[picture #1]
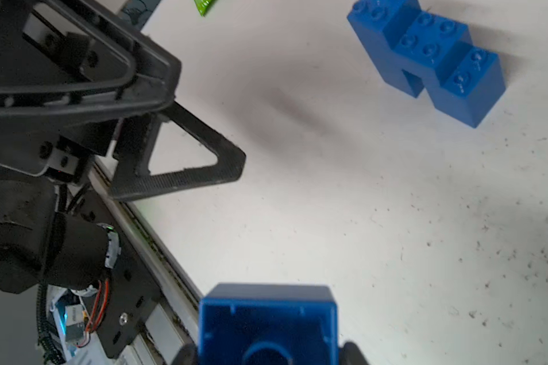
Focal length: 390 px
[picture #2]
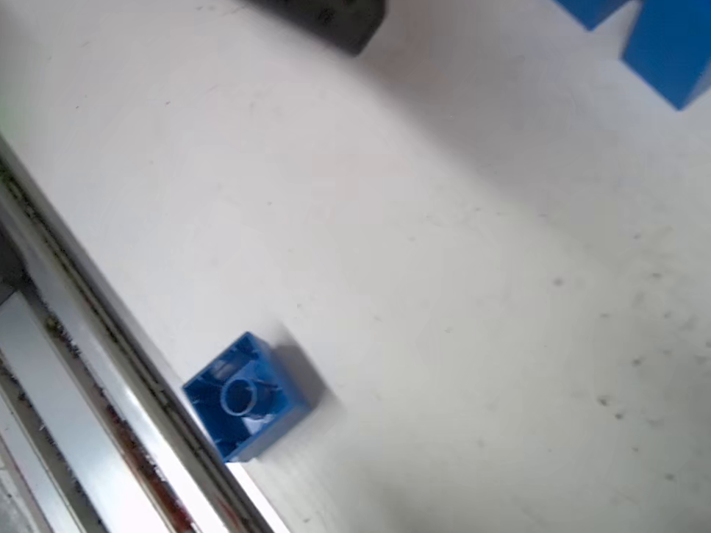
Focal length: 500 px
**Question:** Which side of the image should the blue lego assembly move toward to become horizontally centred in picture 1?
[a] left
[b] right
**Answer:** a

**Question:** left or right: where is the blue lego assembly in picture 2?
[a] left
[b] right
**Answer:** a

